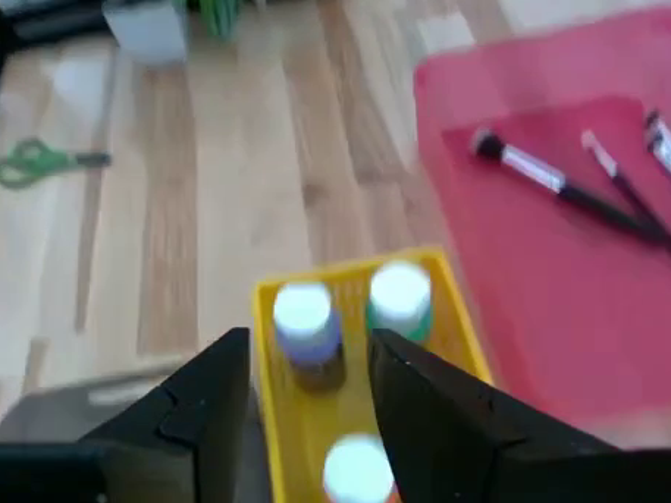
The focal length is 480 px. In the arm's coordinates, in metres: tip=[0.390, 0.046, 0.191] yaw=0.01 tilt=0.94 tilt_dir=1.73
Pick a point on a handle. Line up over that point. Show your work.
Handle: at (580, 198)
Where the gripper would land: (342, 440)
Gap right in the image ≈ 0.170 m
Gap up in the image ≈ 0.169 m
Image right, in the arm's axes = (cos(yaw), sin(yaw)) = (cos(0.01), sin(0.01)) = (1.000, 0.010)
Image up, in the arm's axes = (-sin(yaw), cos(yaw)) = (-0.010, 1.000)
Move = gap right * image right + gap up * image up = 0.170 * (1.000, 0.010) + 0.169 * (-0.010, 1.000) = (0.168, 0.171) m
Target = tip + move = (0.390, 0.046) + (0.168, 0.171) = (0.558, 0.217) m
Length of the move = sqrt(0.168^2 + 0.171^2) = 0.240 m
Lined up before moving (within 0.02 m)? 0.240 >= 0.02, so no
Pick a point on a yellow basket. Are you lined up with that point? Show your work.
Yellow basket: at (306, 418)
Where the gripper would land: (342, 440)
Gap right in the image ≈ -0.027 m
Gap up in the image ≈ 0.035 m
Image right, in the arm's axes = (cos(yaw), sin(yaw)) = (cos(0.01), sin(0.01)) = (1.000, 0.010)
Image up, in the arm's axes = (-sin(yaw), cos(yaw)) = (-0.010, 1.000)
Move = gap right * image right + gap up * image up = -0.027 * (1.000, 0.010) + 0.035 * (-0.010, 1.000) = (-0.027, 0.035) m
Target = tip + move = (0.390, 0.046) + (-0.027, 0.035) = (0.363, 0.081) m
Length of the move = sqrt((-0.027)^2 + 0.035^2) = 0.044 m
Lined up (within 0.02 m)? 0.044 >= 0.02, so no
